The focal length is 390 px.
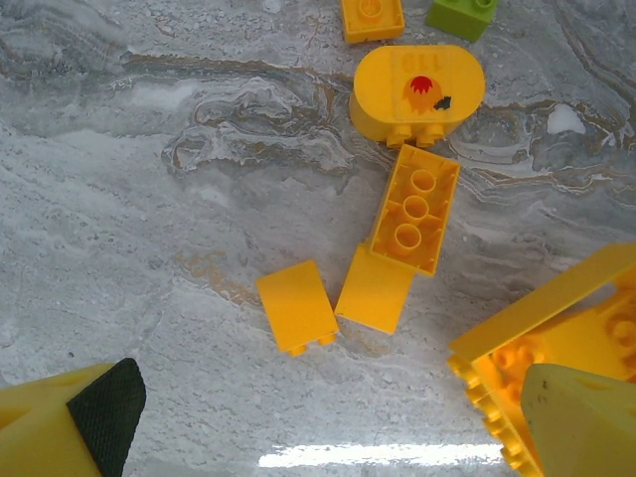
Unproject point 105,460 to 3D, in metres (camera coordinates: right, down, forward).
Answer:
(-0.045, 0.046, 0.081)

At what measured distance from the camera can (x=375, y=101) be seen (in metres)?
0.186

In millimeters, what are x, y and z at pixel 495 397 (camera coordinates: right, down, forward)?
(75, 69, 168)

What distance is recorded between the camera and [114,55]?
0.721 ft

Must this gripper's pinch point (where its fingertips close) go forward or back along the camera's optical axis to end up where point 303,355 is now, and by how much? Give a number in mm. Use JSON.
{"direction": "forward", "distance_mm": 114}

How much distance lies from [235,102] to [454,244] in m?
0.145

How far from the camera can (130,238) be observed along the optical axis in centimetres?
21.1

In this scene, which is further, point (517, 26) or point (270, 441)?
point (517, 26)

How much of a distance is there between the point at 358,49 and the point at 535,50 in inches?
4.03

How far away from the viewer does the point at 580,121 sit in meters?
0.219

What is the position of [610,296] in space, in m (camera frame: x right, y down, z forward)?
(0.141, 0.028, 0.189)

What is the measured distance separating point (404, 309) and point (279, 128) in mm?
120

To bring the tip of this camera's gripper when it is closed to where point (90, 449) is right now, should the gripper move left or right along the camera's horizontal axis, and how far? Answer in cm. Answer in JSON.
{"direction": "left", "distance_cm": 4.7}

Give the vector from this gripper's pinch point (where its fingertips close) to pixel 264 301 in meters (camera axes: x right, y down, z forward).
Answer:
(-0.030, -0.004, 0.101)

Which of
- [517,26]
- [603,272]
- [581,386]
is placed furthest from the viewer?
[517,26]

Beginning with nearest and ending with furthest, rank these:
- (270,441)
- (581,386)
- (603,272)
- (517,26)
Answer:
1. (581,386)
2. (603,272)
3. (270,441)
4. (517,26)

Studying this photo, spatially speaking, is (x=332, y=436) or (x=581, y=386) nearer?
(x=581, y=386)

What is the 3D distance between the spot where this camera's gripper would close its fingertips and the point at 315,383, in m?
0.120

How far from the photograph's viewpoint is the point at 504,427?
6.83 inches

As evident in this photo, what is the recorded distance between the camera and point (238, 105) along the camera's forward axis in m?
0.218

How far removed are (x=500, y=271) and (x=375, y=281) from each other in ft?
0.240

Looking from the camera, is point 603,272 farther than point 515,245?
No

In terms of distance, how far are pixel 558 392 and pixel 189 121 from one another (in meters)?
0.209

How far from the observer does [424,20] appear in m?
0.223

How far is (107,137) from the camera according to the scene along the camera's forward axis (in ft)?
0.707

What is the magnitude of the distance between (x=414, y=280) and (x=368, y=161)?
0.230 feet

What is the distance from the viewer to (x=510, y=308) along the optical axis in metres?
0.187
